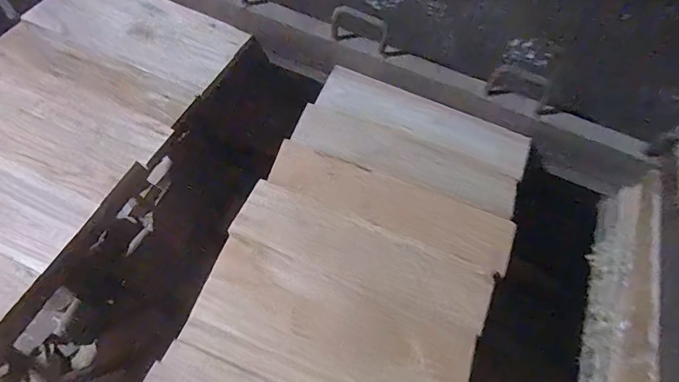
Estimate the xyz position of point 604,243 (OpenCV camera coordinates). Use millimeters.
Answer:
(514, 102, 820)

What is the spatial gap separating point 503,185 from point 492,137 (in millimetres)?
106

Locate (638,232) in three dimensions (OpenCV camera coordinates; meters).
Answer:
(0.524, 0.073, 0.741)

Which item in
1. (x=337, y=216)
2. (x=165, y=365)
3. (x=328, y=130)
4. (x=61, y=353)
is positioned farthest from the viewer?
(x=61, y=353)

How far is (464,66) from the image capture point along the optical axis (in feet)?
2.696

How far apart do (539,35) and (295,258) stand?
599mm

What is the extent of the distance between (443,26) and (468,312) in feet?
1.752

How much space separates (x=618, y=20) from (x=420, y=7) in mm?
343

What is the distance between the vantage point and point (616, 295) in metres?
0.722

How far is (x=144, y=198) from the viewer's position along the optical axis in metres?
1.273

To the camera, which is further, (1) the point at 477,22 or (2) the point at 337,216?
(1) the point at 477,22

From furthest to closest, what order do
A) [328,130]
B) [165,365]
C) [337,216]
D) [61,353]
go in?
1. [61,353]
2. [328,130]
3. [337,216]
4. [165,365]

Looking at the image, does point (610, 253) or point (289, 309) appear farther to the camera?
point (610, 253)

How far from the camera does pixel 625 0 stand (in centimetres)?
71.5

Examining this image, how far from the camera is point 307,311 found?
2.069 feet

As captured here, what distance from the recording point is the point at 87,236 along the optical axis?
66.1 centimetres

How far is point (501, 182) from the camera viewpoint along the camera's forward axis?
0.769 meters

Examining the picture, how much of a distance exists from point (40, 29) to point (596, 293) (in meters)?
1.201

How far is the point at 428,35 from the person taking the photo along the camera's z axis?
0.827 metres

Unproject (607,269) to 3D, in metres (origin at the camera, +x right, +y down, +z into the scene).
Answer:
(0.492, 0.144, 0.775)

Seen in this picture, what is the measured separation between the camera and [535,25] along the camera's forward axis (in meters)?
0.775

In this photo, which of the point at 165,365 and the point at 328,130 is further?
the point at 328,130

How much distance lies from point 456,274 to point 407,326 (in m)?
0.116
